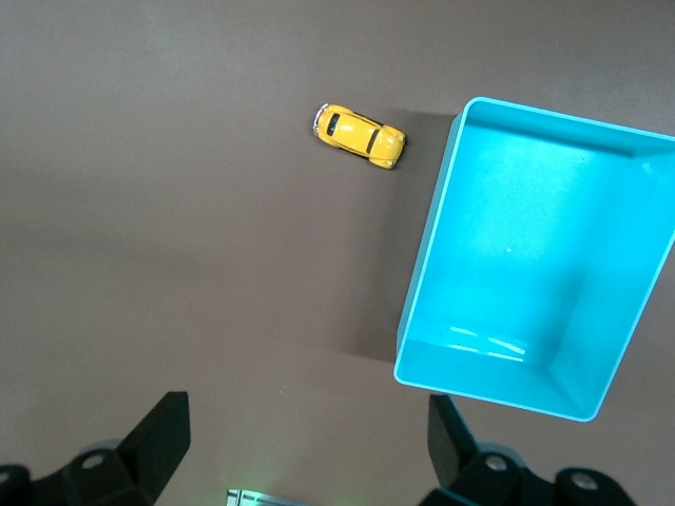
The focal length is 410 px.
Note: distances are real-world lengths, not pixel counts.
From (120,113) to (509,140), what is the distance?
0.49 m

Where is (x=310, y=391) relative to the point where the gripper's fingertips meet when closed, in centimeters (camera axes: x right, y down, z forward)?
(-3.3, 14.3, 43.9)

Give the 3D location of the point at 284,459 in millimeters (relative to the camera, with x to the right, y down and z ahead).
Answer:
(-88, 321, 638)

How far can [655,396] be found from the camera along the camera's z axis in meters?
0.56

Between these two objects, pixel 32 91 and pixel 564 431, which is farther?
pixel 564 431

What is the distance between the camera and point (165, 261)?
0.56 metres

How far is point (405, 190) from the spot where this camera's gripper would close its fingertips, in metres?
0.39

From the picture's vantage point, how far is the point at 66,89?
512mm

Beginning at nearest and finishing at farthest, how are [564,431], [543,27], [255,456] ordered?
[543,27], [564,431], [255,456]

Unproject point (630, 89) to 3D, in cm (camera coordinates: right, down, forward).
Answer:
(33.6, -19.2, 46.7)

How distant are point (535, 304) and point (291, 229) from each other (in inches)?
13.33

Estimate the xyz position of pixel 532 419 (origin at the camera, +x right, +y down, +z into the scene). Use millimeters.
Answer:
(279, 239, 588)

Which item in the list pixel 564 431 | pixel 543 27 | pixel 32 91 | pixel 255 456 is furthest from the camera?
pixel 255 456

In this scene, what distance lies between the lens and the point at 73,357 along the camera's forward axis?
61.6 centimetres

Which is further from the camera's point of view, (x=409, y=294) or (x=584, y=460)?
(x=584, y=460)

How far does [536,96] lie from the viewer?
1.565 ft

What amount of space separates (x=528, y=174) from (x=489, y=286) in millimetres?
150

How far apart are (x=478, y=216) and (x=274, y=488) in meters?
0.53

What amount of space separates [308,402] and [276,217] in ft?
0.92

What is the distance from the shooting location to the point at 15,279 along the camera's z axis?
0.59 meters

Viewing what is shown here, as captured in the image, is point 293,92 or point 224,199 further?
point 224,199

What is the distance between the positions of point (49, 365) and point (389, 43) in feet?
2.21

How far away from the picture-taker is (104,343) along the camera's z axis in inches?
23.83

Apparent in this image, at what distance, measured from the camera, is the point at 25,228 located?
0.57 metres

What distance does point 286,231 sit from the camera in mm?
542

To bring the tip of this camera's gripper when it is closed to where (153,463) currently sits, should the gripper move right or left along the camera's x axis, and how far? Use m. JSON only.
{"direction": "left", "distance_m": 0.045}

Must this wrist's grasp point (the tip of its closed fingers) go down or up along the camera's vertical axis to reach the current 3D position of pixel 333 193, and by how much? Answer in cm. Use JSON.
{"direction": "up", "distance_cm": 13.8}
